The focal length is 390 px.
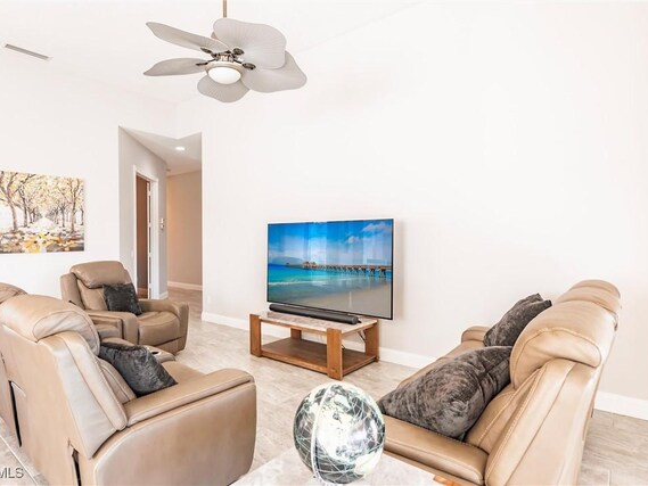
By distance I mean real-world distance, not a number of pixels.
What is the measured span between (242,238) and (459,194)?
291 centimetres

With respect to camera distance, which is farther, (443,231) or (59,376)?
(443,231)

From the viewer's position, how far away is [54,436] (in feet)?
5.17

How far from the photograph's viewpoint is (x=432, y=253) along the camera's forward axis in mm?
3690

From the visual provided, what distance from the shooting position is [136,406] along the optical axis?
152cm

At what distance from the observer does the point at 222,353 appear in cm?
419

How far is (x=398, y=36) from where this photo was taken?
387cm

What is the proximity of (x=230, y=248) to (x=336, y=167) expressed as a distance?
203 cm

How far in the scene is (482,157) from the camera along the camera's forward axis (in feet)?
11.2

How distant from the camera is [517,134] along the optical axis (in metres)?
3.25

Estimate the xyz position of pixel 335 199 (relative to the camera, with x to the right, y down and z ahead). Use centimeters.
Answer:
(12, -47, 432)

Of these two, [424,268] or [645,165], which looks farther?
[424,268]

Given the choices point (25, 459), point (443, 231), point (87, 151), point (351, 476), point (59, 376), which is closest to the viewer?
point (351, 476)

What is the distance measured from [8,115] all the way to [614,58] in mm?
6045

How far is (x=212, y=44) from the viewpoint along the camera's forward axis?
7.30 feet

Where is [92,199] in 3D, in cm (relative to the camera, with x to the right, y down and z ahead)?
(-321, -60, 534)

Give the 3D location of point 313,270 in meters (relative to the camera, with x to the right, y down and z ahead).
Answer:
(-0.11, 0.29, 4.14)

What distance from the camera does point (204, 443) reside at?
1.68 m

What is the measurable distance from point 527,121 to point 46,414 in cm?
362

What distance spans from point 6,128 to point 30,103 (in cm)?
44

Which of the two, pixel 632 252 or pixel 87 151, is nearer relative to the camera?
pixel 632 252

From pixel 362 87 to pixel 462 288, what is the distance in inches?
89.6

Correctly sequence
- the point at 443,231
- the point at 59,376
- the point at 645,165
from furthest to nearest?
the point at 443,231 > the point at 645,165 > the point at 59,376
